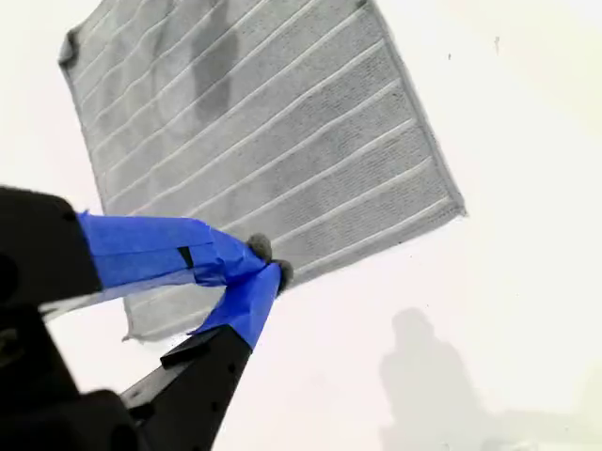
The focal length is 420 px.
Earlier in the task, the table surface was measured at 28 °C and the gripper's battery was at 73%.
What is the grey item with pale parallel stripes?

A cloth or towel

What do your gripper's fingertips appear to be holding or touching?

They appear to be at the edge of the grey striped cloth, perhaps pinching it.

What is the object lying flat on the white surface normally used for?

It is normally used for wiping or drying things.

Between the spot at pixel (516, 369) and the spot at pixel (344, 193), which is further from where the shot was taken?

spot at pixel (344, 193)

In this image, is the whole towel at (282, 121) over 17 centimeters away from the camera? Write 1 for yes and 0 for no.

1

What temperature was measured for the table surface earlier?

28 °C

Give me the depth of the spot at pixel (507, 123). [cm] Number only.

19.0

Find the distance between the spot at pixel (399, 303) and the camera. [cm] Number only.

21.9

